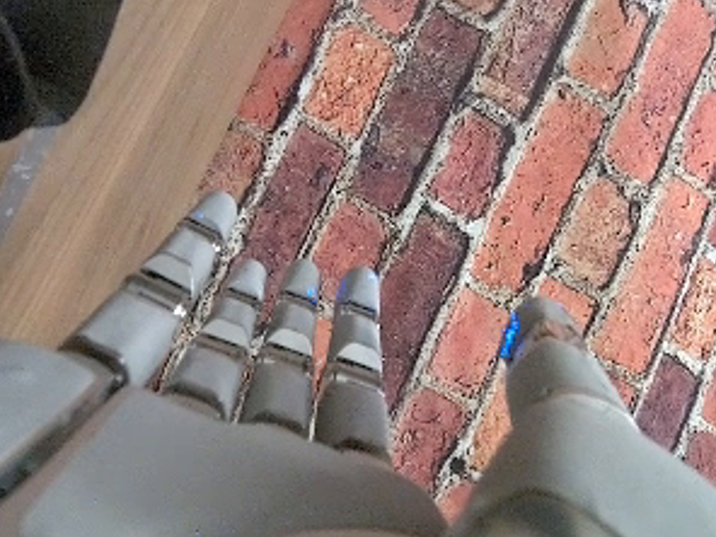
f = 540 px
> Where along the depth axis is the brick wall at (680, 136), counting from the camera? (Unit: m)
0.550
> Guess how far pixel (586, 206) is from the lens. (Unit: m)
0.532
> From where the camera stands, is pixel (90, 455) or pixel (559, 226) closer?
pixel (90, 455)
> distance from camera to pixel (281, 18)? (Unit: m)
0.490
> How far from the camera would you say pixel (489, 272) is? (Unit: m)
0.522
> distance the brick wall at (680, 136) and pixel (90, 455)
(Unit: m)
0.614
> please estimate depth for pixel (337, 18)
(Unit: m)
0.514
